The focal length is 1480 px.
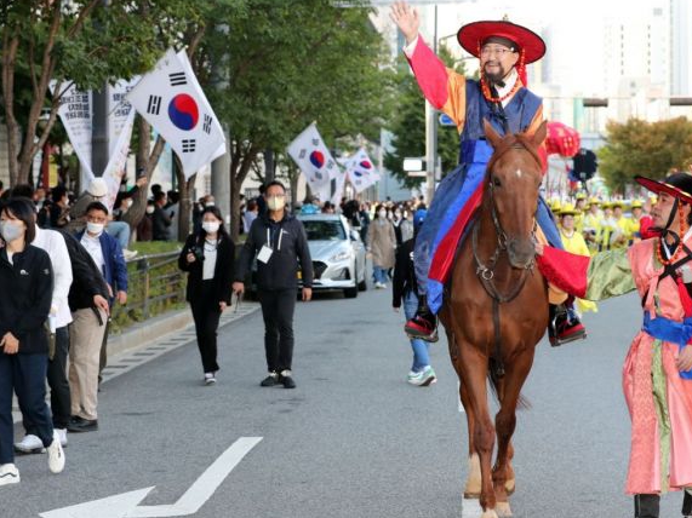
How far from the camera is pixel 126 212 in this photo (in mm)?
22990

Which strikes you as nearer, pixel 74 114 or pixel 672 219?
pixel 672 219

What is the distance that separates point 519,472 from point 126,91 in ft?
48.3

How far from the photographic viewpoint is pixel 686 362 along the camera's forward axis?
6.75m

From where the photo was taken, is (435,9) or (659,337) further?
(435,9)

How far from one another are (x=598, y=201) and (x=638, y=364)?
82.0 feet

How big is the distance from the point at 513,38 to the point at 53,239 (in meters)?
3.41

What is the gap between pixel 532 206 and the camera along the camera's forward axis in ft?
22.6

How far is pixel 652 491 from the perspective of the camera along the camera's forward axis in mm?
6697

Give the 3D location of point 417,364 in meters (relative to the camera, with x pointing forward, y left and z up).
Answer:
(13.95, -0.67, -1.00)

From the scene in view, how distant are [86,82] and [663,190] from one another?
12.0 meters

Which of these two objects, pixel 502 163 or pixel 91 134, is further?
pixel 91 134

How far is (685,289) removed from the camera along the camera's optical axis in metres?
6.81

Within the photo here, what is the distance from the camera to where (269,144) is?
3517 cm

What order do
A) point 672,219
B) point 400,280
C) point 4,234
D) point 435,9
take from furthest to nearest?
point 435,9, point 400,280, point 4,234, point 672,219

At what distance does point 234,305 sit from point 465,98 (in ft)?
58.8

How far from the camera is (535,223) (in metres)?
7.49

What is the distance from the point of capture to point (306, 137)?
3526 centimetres

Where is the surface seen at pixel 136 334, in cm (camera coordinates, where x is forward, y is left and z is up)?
(1845, 261, -94)

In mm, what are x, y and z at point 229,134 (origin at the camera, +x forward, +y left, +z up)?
(33559, 2630, 2808)

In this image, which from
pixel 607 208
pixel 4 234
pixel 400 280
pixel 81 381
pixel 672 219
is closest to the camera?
pixel 672 219

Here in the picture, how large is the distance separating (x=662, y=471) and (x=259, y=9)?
22.4 meters

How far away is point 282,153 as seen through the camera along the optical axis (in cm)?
4080
